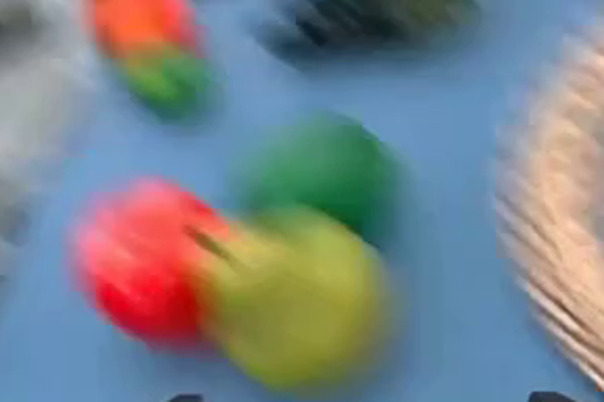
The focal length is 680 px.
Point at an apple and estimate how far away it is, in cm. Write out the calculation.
Location: (292, 278)
Opposite edges: (204, 311), (388, 288)
Size in pixels = √((388 - 204)² + (311 - 288)²) = 185 px
Actual size ≈ 7.8 cm
Depth = focal length × actual size / size in pixels = 680 × 7.8 / 185 = 28.7 cm
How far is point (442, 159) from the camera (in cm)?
37.3
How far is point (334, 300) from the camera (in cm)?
27.2
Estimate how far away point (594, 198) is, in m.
0.315
